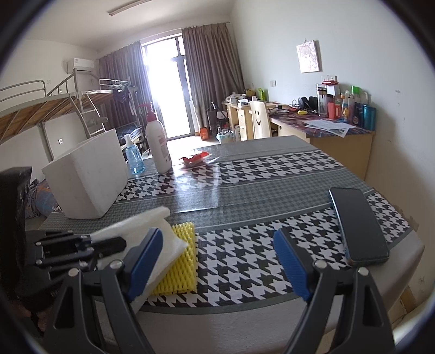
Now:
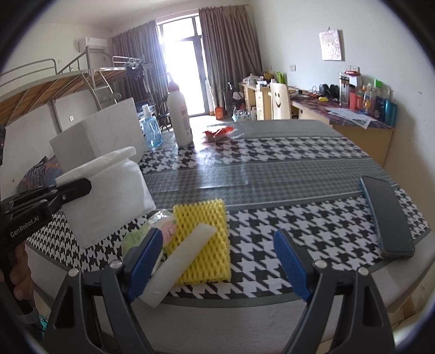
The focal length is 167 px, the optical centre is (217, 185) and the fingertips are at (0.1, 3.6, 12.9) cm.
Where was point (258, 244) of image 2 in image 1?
[223, 260]
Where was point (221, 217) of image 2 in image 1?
[190, 238]
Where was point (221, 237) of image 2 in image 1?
[189, 255]
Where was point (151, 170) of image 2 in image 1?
[134, 197]
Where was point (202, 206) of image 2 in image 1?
[175, 229]
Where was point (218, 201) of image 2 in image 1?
[188, 224]
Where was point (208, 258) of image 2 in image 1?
[178, 273]
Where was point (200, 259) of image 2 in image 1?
[171, 274]
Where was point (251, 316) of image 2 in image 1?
[214, 322]
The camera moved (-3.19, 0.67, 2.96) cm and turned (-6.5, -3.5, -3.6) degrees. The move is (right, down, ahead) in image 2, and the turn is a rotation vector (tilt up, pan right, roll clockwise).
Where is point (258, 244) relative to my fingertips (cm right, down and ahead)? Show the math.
Match in image 1: (223, 260)
Lens distortion: too large to triangulate
Depth ≈ 17.2 cm
Right of the camera ≈ 4.5 cm
Down from the camera ≈ 6.4 cm
Offset = (right, down, depth) - fingertips = (4.5, 6.4, 17.2) - (0.1, 3.6, 12.9) = (4.4, 2.8, 4.3) cm
Would closing now pinch that exact spot? no
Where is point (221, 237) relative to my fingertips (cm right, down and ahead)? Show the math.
Match in image 1: (189, 255)
Lens distortion: too large to triangulate
Depth ≈ 17.5 cm
Right of the camera ≈ 0.4 cm
Down from the camera ≈ 5.6 cm
Offset = (right, down, depth) - fingertips = (0.4, 5.6, 17.5) - (0.1, 3.6, 12.9) = (0.3, 2.0, 4.6) cm
Would closing now pinch that exact spot? no
